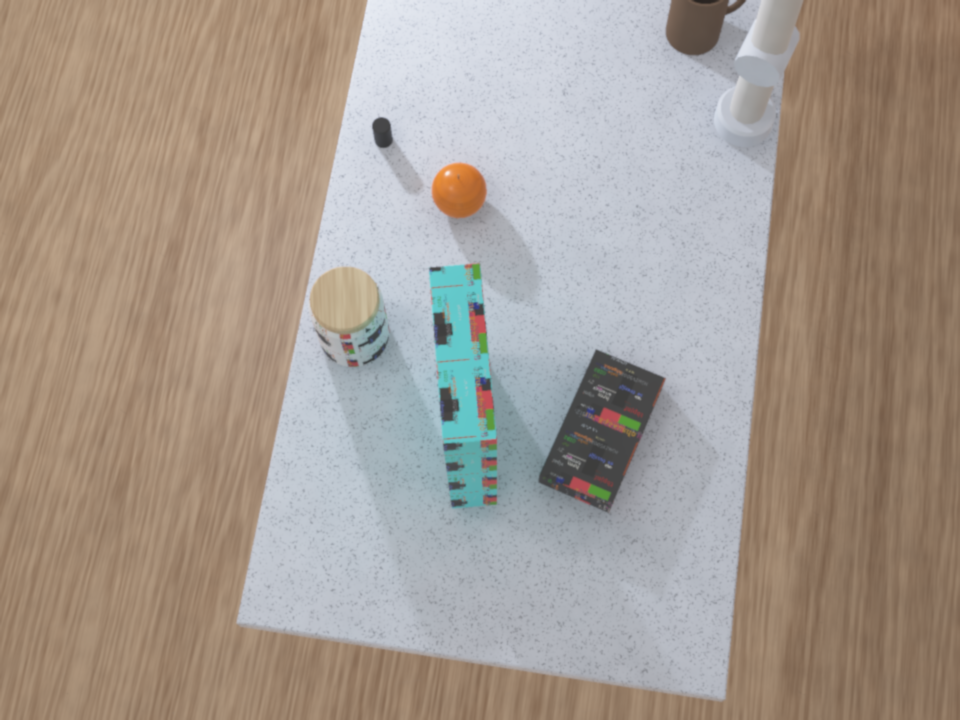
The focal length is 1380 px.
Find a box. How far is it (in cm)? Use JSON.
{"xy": [601, 430], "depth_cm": 161.2}
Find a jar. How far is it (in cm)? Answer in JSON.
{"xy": [349, 316], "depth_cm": 157.0}
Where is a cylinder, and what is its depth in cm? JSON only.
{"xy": [382, 132], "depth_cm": 174.0}
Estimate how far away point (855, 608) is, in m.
2.49
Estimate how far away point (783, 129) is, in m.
2.81
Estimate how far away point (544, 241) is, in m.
1.73
